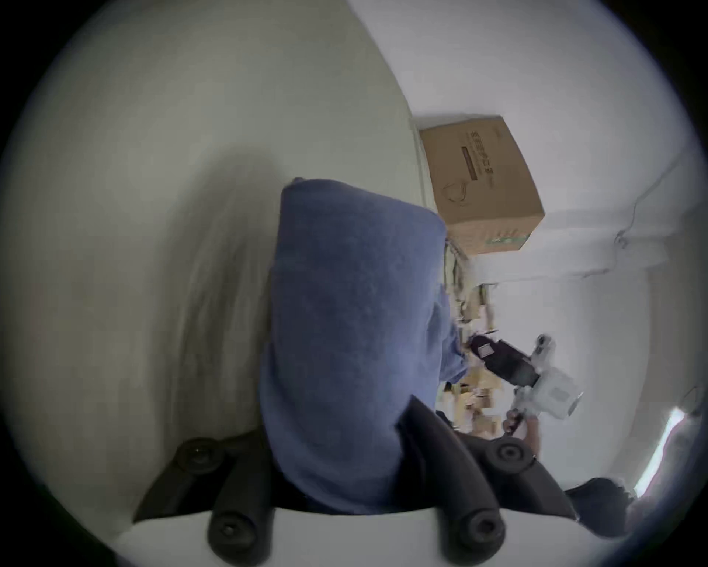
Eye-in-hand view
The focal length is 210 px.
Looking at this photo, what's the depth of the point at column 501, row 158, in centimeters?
72.7 centimeters, roughly.
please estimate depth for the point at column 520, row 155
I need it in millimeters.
About 684 millimeters.
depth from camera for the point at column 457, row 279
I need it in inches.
Looks like 31.8 inches.
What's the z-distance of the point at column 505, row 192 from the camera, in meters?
Approximately 0.709 meters.
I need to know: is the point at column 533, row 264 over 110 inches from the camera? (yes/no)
no
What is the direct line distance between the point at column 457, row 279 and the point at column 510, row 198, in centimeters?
Roughly 44.4 centimeters.
